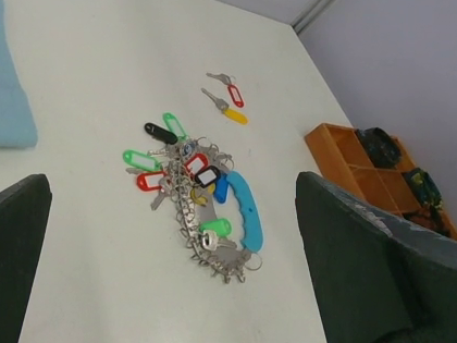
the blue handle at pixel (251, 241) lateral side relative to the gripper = right
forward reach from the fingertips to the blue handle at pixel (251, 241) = 0.150 m
